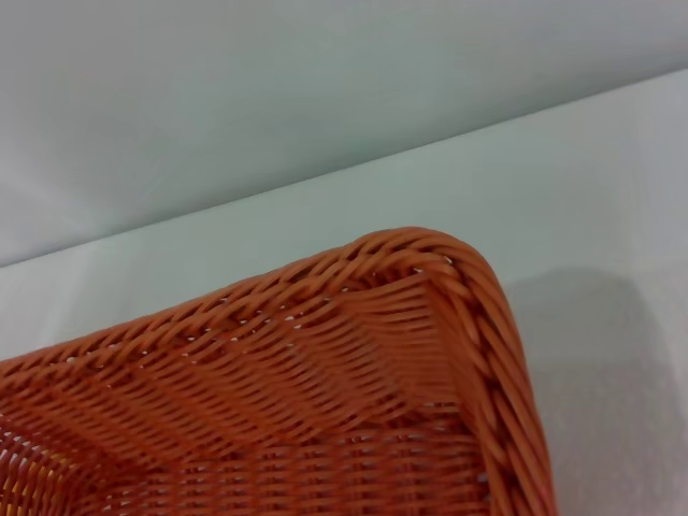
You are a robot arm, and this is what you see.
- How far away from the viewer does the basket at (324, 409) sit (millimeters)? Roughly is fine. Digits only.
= 300
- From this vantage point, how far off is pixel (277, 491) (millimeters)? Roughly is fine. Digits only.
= 309
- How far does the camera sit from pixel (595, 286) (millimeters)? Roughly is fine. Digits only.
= 283
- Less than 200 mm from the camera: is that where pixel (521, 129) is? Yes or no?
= no
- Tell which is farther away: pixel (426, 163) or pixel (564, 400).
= pixel (426, 163)
